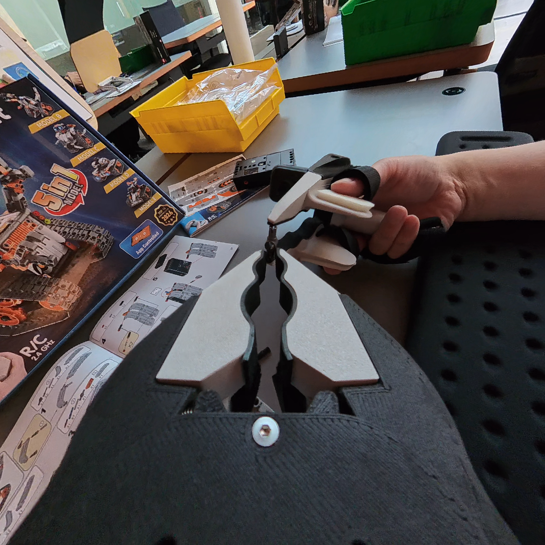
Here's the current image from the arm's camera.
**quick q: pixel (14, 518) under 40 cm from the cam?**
Yes.

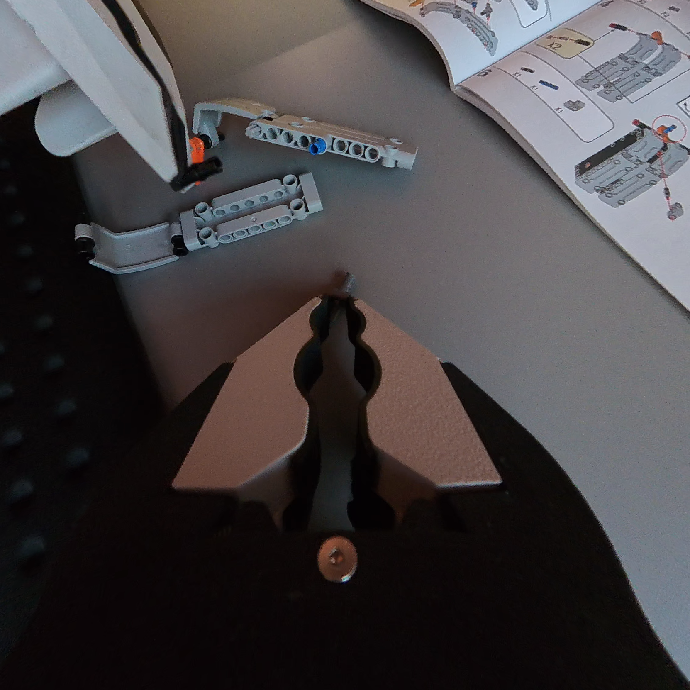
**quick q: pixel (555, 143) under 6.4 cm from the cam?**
No.

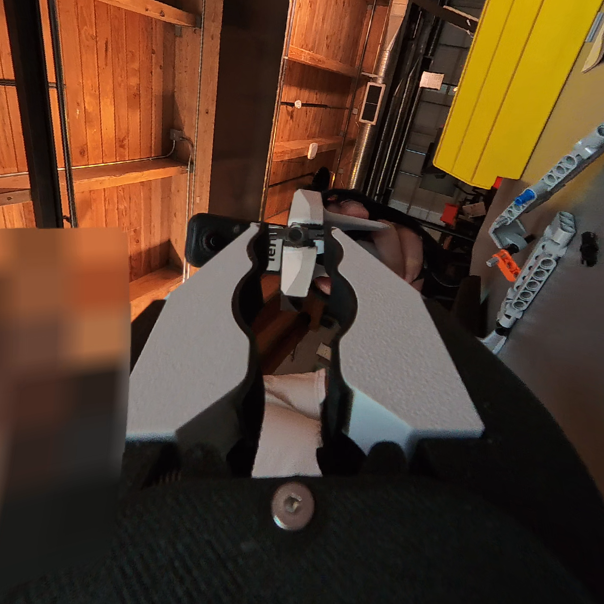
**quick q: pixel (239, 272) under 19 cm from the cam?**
Yes.

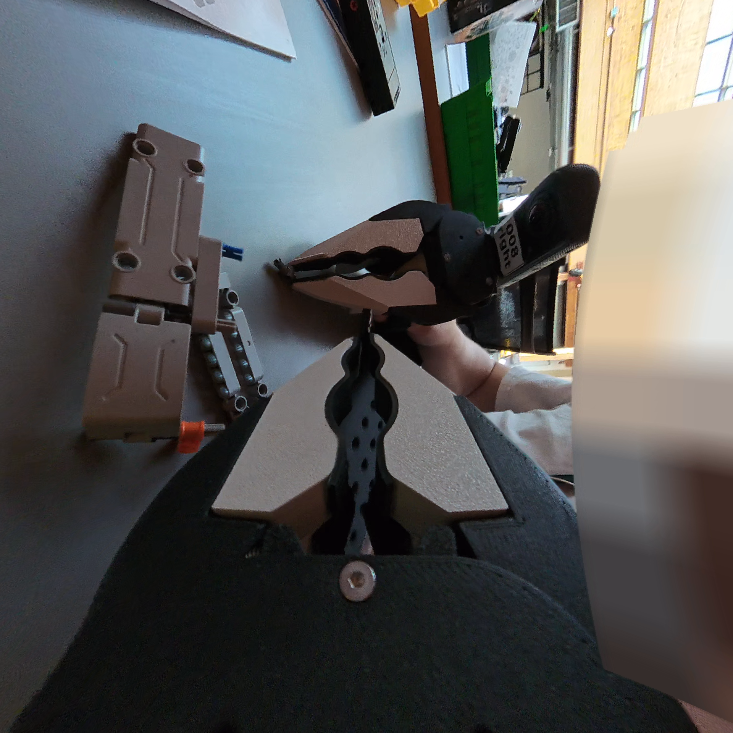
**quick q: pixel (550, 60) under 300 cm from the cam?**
No.

